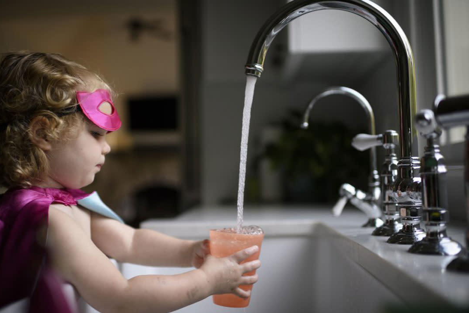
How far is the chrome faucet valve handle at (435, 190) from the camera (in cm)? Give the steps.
Endpoints: (431, 109), (424, 254)
True size ~ 20.1 cm
Size in the image = sqrt((431 - 424)**2 + (254 - 109)**2) = 145 px
Focal length ~ 410 px
Depth = focal length * true size / size in the image = 410 * 20.1 / 145 = 56.8 cm
